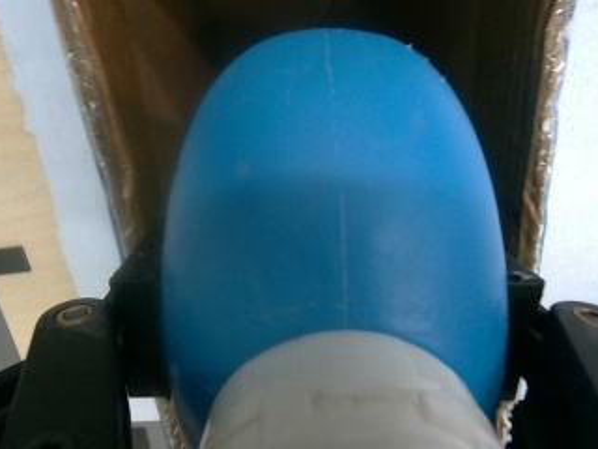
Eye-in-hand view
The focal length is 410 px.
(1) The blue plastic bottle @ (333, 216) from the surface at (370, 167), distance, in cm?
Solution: Around 1.0 cm
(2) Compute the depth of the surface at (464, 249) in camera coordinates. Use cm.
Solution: Around 7.0 cm
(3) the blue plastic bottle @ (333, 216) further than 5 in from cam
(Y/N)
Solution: N
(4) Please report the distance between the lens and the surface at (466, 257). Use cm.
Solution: Around 7.0 cm
